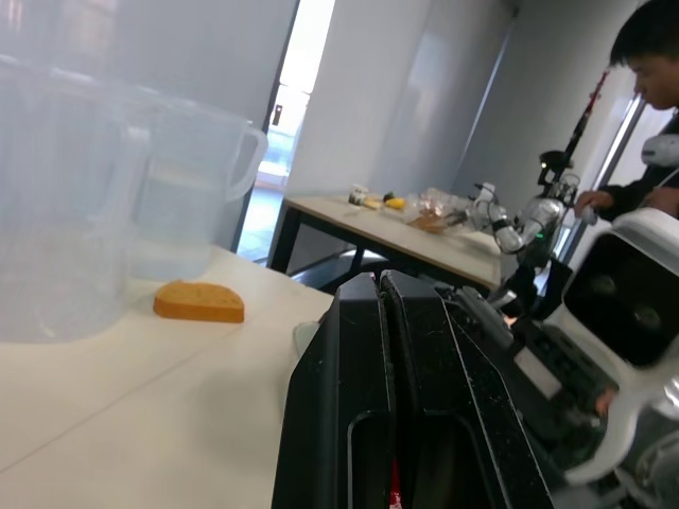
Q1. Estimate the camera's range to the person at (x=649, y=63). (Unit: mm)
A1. Estimated at 908 millimetres.

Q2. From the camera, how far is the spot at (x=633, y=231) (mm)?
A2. About 150 millimetres from the camera.

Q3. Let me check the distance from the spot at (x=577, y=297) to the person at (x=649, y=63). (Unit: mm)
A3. roughly 1043 millimetres

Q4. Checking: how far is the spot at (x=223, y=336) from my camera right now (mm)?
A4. 531 millimetres, roughly.

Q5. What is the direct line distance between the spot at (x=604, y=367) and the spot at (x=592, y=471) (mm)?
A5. Estimated: 37 millimetres.

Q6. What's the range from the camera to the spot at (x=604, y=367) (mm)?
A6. I'd estimate 155 millimetres.

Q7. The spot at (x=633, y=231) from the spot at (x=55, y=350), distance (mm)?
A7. Around 485 millimetres, point to point.

